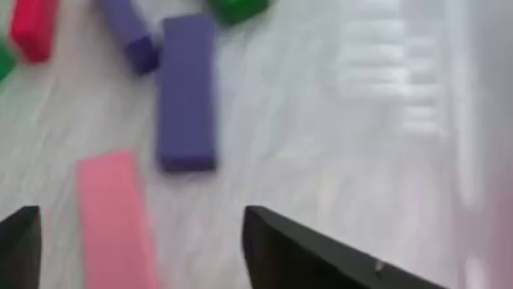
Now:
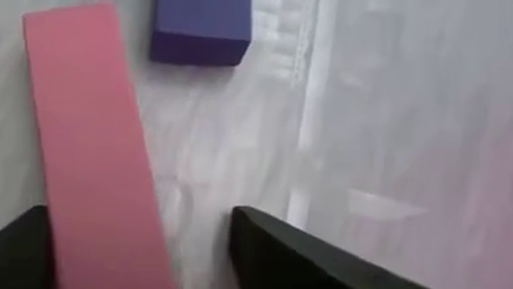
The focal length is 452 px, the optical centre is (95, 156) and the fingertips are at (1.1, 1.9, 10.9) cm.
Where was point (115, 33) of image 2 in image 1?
[131, 167]
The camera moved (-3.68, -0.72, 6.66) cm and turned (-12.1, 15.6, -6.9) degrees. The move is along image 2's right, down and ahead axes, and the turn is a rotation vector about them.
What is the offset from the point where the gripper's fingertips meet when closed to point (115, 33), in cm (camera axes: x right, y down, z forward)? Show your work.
Same point in image 1: (131, 167)
Lens distortion: small
Corrected for the turn = (131, 167) rotated by (12.1, -15.6, 6.9) degrees = (10, 66)
Parallax in x = 10 - 115 = -105 px
Pixels from centre = 10 - 95 = -85 px
Depth = (focal length · move right - pixels from centre · move ahead) / parallax = (452 · (-3.68) - (-85) · 6.66) / (-105) = (-1663.36 - (-566.1)) / (-105) = -1097.26 / (-105) = 10.5 cm
Right of the camera = (x - centre x) · depth / focal length = (115 - 95) · 10.5 / 452 = 0.5 cm
Down from the camera = (y - centre y) · depth / focal length = (33 - 156) · 10.5 / 452 = -2.9 cm
Offset = (right, down, depth) - fingertips = (0.5, -2.9, 10.5) - (1.1, 1.9, 10.9) = (-0.6, -4.8, -0.4) cm
Between the fingers? no
